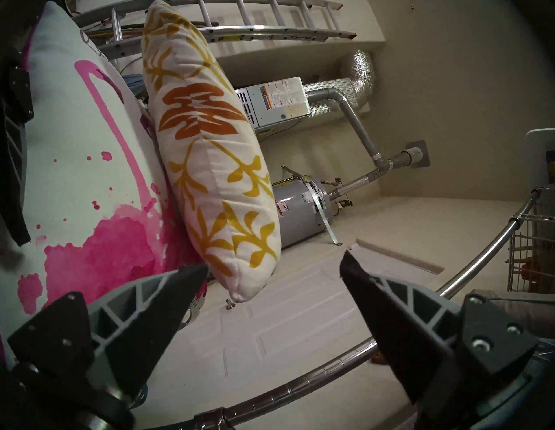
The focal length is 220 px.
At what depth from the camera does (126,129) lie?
0.573 feet

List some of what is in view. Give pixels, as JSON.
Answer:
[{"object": "water heater", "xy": [300, 211]}]

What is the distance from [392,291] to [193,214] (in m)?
0.16

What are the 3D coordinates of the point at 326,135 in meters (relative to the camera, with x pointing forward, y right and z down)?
(2.639, 0.624, -1.012)

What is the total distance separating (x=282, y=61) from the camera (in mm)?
1879

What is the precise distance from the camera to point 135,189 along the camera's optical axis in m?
0.16

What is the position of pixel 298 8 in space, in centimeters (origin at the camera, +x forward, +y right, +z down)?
(160.1, 19.4, -185.0)

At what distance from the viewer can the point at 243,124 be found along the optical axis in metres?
0.20

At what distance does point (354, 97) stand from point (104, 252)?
8.234 ft

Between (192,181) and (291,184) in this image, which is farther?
(291,184)

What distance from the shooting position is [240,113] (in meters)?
0.20

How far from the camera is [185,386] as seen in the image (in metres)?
0.88

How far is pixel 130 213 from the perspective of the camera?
0.15 m

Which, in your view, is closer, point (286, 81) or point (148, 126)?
point (148, 126)

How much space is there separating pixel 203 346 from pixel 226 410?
112.5 cm

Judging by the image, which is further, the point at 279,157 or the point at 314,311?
the point at 279,157

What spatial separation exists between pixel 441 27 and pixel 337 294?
2318 millimetres

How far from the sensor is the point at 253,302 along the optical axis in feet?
4.87
